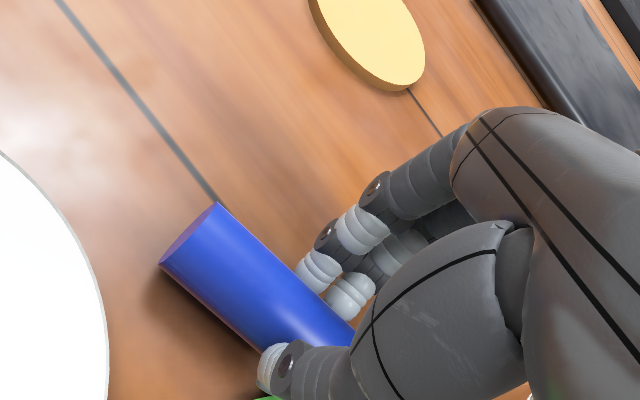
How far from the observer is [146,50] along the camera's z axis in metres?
0.177

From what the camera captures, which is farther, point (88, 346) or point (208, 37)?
point (208, 37)

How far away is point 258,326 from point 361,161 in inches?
4.11

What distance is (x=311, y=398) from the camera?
10.7cm

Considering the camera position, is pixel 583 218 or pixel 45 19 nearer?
pixel 583 218

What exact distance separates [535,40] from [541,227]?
34.1cm

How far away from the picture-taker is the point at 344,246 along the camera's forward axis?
0.150 metres

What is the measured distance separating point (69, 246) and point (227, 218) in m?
0.040

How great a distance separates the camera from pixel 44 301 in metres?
0.122

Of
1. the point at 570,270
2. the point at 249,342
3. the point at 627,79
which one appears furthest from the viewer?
the point at 627,79

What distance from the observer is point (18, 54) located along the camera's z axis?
0.488 feet

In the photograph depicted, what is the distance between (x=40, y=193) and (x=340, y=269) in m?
0.083

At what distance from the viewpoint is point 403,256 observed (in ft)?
0.515

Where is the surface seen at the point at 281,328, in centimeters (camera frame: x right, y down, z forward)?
(-1.1, 3.5, 14.2)

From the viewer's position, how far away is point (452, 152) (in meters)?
0.121

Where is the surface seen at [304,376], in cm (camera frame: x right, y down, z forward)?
(-0.3, 3.8, 11.3)

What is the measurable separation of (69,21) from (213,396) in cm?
12.2

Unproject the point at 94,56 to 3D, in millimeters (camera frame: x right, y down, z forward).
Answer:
(-71, -45, 164)

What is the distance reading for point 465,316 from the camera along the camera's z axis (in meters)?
0.075

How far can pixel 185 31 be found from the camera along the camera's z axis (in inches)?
7.54

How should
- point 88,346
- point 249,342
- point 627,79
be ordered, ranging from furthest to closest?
point 627,79, point 249,342, point 88,346

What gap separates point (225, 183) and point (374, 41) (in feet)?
0.408

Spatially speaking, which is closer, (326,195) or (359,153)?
(326,195)
